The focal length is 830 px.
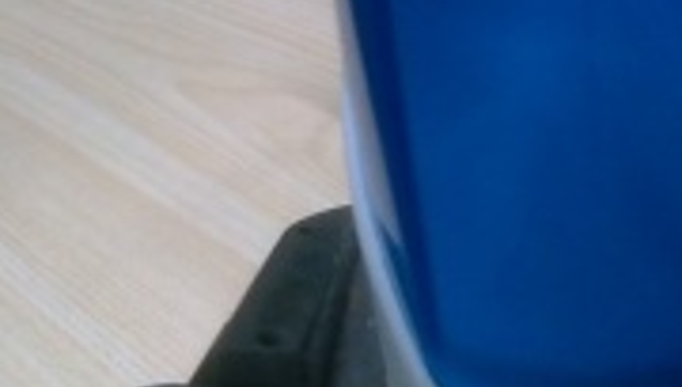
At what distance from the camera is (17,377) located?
0.796 feet

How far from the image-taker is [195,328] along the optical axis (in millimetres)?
246

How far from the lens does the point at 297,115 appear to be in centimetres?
33.2

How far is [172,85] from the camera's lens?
364mm

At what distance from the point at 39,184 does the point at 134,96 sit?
0.203 feet

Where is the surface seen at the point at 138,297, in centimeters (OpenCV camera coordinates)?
(-6.0, 3.2, 26.1)

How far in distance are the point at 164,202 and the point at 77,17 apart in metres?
0.176

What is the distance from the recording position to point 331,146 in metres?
0.311

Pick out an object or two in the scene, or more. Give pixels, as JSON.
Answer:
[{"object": "blue cap", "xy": [596, 66]}]

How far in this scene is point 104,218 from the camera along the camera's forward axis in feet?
0.970

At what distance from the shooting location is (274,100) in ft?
1.125

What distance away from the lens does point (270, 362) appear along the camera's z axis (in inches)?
2.89

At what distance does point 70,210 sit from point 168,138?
0.048 meters

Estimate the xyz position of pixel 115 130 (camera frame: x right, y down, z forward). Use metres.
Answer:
(-0.087, -0.024, 0.342)

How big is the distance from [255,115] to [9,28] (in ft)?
0.548
